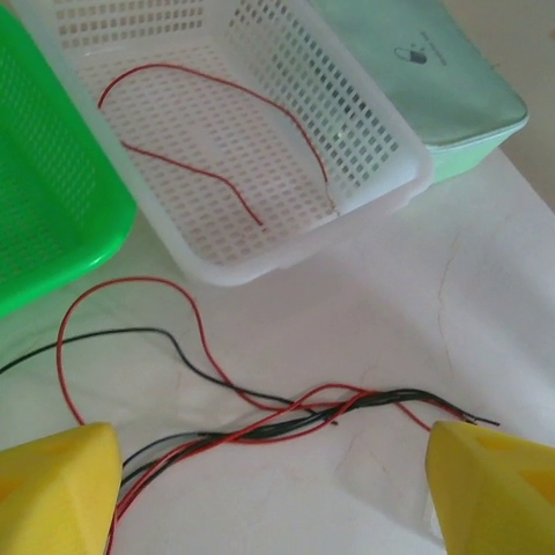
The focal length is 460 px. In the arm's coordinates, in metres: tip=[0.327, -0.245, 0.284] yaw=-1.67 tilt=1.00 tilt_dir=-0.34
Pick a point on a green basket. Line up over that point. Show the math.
Green basket: pixel (24, 207)
Spot straight below the gripper: (146, 504)
Offset right in the image ≈ -0.125 m
Offset up in the image ≈ 0.219 m
Image right, in the arm's axes = (cos(yaw), sin(yaw)) = (cos(-1.67), sin(-1.67)) = (-0.099, -0.995)
Image up, in the arm's axes = (-sin(yaw), cos(yaw)) = (0.995, -0.099)
Move = offset right × image right + offset up × image up = -0.125 × (-0.099, -0.995) + 0.219 × (0.995, -0.099) = (0.230, 0.103) m
New position = tip + move = (0.327, -0.245) + (0.230, 0.103) = (0.557, -0.142) m
Distance to move = √(0.230² + 0.103²) = 0.252 m
Lined up already (within 0.02 m)? 0.252 ≥ 0.02, so no
